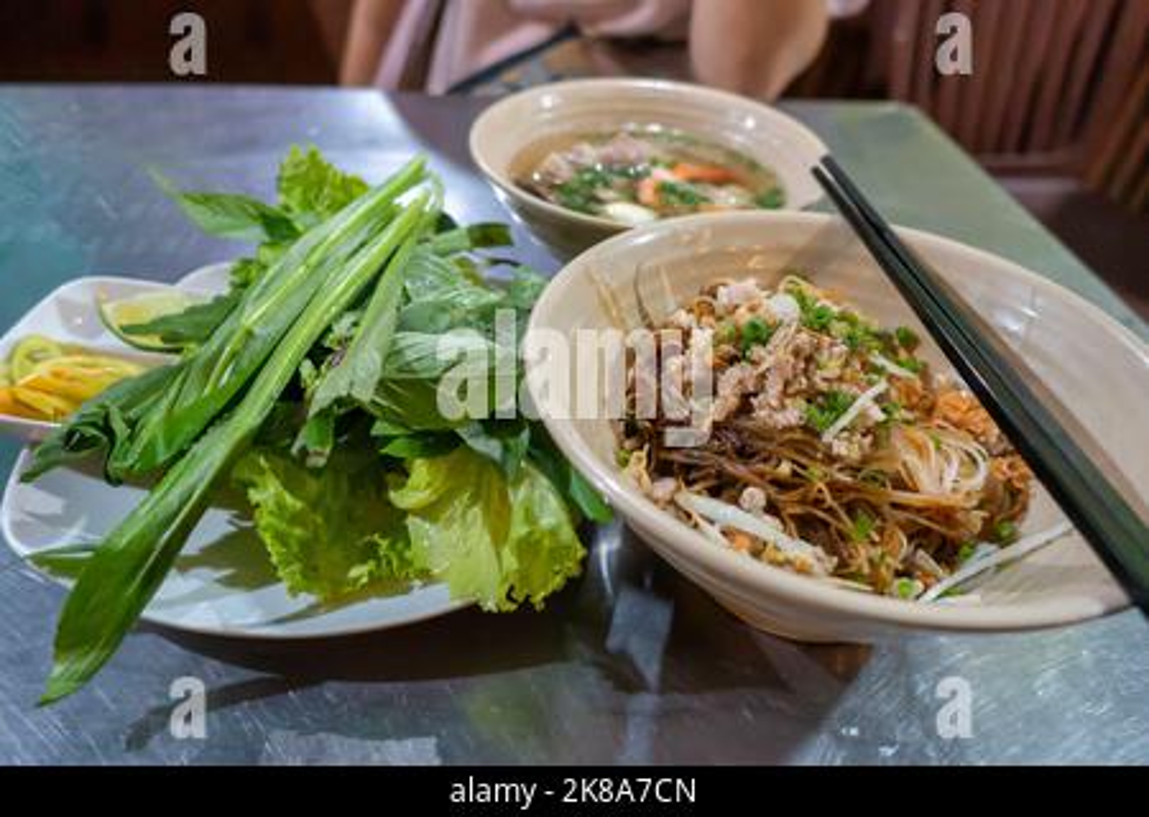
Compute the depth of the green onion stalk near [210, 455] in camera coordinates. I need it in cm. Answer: about 52.8cm
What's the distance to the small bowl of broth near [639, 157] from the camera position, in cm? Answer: about 78.9cm
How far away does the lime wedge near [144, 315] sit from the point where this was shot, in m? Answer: about 0.652m
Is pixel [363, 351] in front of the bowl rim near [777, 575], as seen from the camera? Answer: no
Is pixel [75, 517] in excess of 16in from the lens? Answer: yes
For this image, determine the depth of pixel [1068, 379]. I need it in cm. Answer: about 55.9cm
